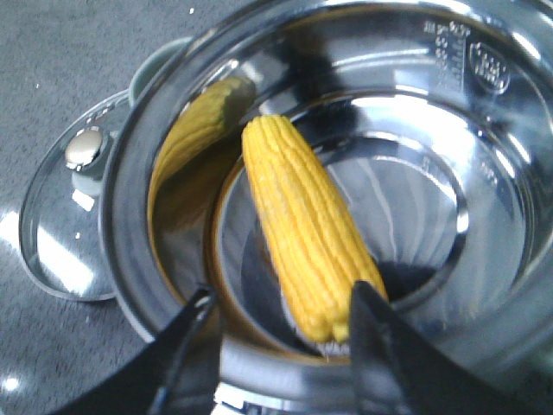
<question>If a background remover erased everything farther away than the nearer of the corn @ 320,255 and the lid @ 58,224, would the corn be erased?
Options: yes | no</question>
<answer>no</answer>
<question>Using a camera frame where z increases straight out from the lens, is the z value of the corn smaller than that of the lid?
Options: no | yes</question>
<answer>yes</answer>
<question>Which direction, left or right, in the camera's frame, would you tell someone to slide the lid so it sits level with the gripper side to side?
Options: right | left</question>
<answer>right</answer>
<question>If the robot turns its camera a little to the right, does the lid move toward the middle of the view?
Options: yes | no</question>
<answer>no</answer>
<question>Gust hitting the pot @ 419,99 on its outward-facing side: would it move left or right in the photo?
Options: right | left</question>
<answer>left</answer>
